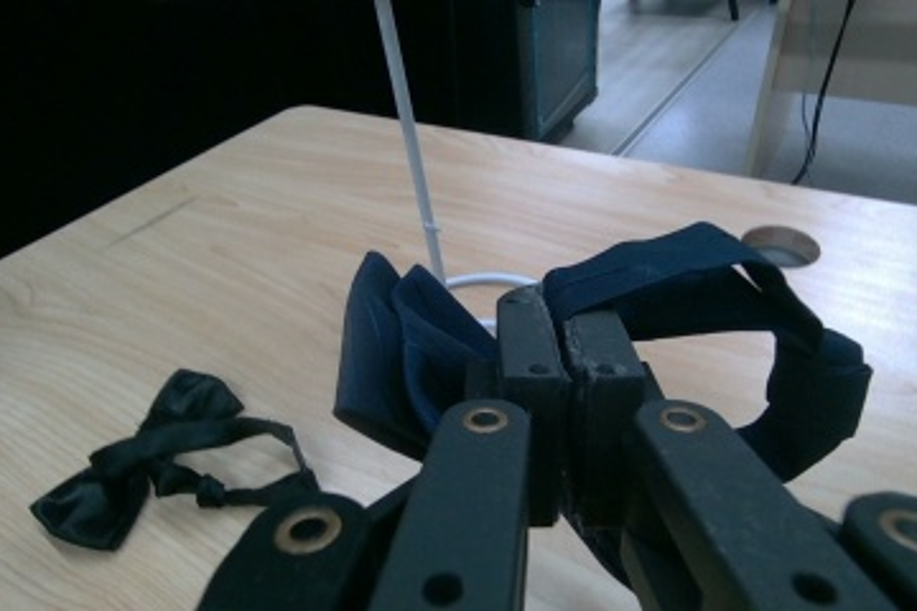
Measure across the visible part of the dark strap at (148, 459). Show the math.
True span ≈ 10.5 cm
Opposite edges: (56, 486), (274, 423)
Apparent span = √((274 - 56)² + (486 - 423)²) = 227 px
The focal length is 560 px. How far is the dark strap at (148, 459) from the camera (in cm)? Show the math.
Distance = focal length × true span / apparent span = 560 × 10.5 / 227 = 25.9 cm
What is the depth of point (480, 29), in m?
1.385
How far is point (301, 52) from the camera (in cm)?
118.2
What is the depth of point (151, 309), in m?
0.380
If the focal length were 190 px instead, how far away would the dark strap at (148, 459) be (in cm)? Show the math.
Distance = focal length × true span / apparent span = 190 × 10.5 / 227 = 8.8 cm
